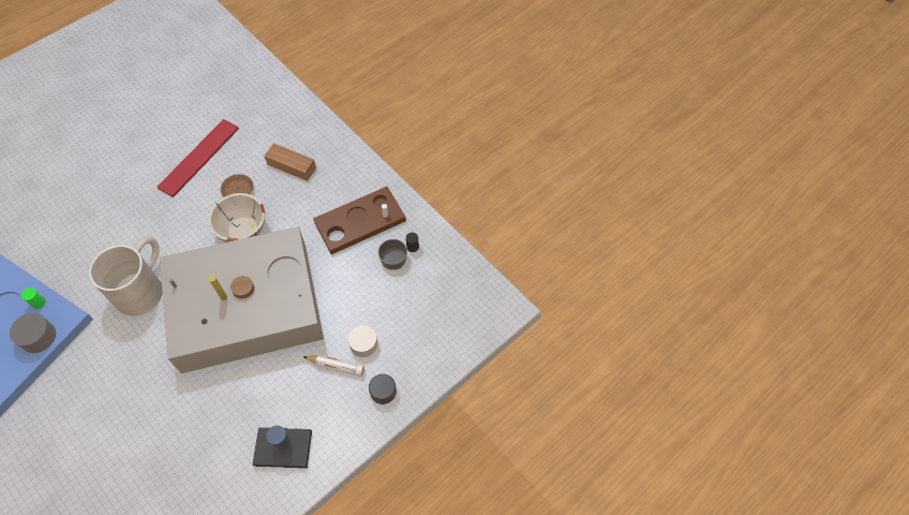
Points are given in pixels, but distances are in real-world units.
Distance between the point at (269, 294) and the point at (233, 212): 19.0 centimeters
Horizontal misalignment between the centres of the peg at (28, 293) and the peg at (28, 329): 5.6 centimeters
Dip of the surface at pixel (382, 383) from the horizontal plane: 0 degrees
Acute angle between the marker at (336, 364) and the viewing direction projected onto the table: 77 degrees
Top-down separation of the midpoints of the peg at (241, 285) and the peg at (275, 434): 21.8 centimeters
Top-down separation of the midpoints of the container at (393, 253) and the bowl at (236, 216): 24.5 centimeters
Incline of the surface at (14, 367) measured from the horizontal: 0 degrees
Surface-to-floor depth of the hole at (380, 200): 0.9 centimeters
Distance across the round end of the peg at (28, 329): 5.0 centimeters
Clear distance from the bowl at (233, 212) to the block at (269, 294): 0.8 centimeters
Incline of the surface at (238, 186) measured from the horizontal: 1 degree
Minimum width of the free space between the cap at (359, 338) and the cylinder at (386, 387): 3.9 centimeters
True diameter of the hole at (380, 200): 2.3 centimeters
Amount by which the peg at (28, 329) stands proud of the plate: 2.9 centimeters
